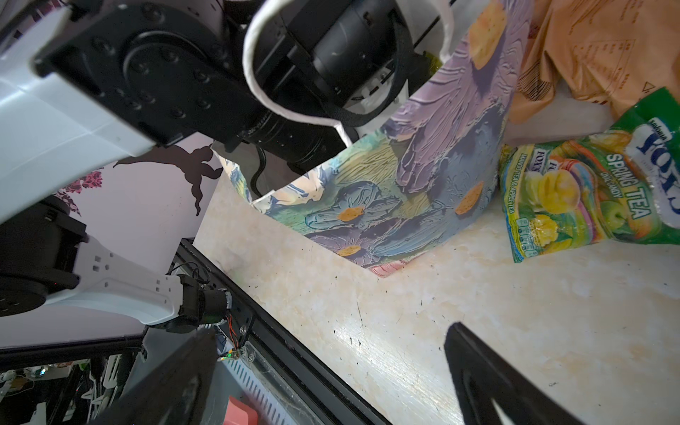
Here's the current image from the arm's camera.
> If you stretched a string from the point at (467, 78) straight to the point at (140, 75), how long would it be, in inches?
6.2 inches
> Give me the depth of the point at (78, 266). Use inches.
9.6 inches
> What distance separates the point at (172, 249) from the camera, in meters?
0.723 meters
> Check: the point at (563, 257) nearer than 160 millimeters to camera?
no
